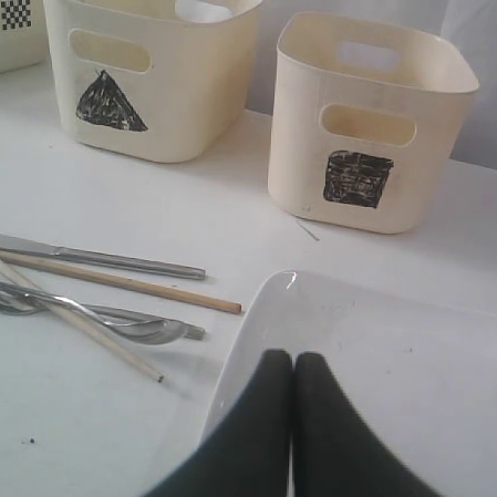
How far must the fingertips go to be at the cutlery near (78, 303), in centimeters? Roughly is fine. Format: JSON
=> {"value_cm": 30}
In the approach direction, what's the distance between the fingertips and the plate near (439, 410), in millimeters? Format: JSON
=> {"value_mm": 187}
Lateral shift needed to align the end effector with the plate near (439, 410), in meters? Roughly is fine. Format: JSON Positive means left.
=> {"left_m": -0.10}
